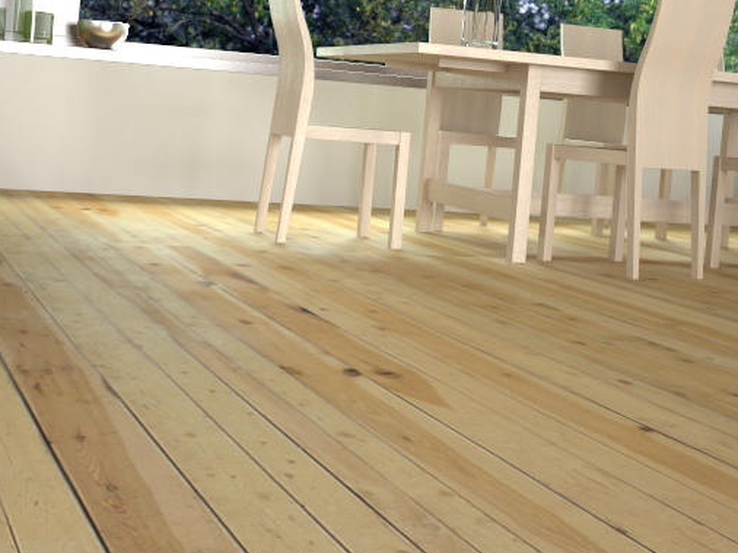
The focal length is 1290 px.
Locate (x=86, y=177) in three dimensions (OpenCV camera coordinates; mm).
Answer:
(-1353, -474, 6136)

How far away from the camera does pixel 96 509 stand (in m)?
1.62

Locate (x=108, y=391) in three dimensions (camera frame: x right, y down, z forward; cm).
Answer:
(-45, 20, 223)

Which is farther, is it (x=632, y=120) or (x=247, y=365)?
(x=632, y=120)

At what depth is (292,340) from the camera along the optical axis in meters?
2.85

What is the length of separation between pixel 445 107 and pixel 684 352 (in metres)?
3.08

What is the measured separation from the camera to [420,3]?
23.3ft

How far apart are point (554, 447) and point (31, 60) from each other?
4447mm

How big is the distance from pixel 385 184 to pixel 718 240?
207cm

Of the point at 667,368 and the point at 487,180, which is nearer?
the point at 667,368

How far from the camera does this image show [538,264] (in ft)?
15.5

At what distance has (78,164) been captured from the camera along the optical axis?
6.11 m

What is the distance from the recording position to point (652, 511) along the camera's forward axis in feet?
6.01

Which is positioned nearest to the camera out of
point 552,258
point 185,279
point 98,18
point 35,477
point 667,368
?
point 35,477

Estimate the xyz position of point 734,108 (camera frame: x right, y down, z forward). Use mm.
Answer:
(1510, -696, 5365)

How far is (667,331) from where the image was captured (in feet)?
11.3

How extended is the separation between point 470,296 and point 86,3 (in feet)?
11.4

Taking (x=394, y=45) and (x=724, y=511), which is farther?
(x=394, y=45)

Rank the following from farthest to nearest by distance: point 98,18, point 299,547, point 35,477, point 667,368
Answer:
point 98,18 > point 667,368 > point 35,477 > point 299,547

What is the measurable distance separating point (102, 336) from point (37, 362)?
1.01 feet

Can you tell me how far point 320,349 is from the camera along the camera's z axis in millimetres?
2775

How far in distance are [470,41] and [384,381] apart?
278 centimetres

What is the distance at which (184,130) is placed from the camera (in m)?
6.28
